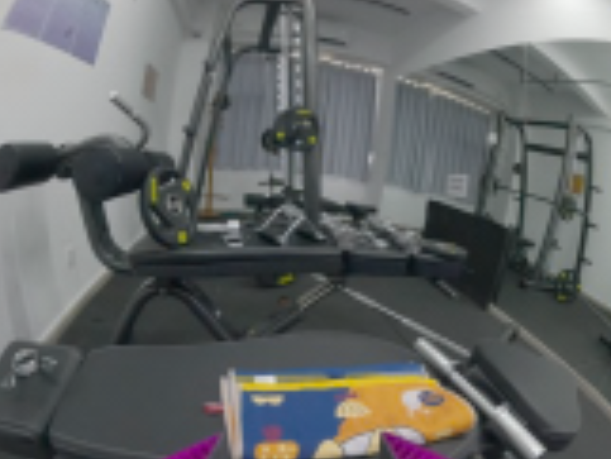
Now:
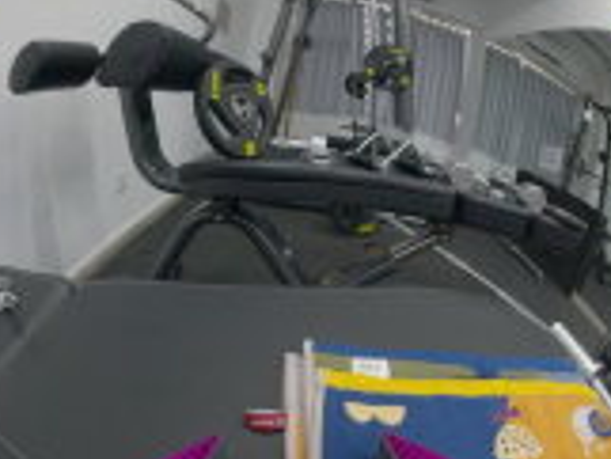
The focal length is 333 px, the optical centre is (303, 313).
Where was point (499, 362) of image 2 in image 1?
[349, 369]
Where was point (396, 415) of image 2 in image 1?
[279, 400]
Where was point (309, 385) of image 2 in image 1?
[233, 390]
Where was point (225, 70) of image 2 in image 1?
[160, 174]
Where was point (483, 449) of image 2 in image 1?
[328, 412]
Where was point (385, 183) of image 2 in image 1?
[284, 254]
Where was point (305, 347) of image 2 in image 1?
[229, 372]
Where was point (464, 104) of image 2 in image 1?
[377, 143]
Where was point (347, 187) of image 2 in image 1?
[255, 262]
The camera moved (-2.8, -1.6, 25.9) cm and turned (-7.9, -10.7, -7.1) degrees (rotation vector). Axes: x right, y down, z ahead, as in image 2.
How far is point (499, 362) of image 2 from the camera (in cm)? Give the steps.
In image 1: (349, 369)
Lens distortion: too large to triangulate
Depth ≈ 29.9 cm
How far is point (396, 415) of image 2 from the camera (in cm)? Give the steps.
In image 1: (279, 400)
Lens distortion: too large to triangulate
Depth ≈ 23.6 cm
